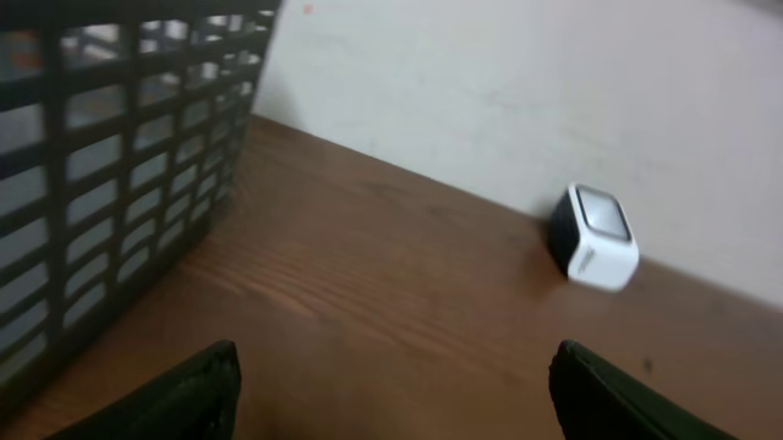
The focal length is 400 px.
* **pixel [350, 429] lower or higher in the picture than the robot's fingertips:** lower
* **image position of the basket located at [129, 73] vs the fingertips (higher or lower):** higher
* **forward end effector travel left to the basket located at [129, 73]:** 9.6 cm
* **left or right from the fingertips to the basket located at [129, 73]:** left
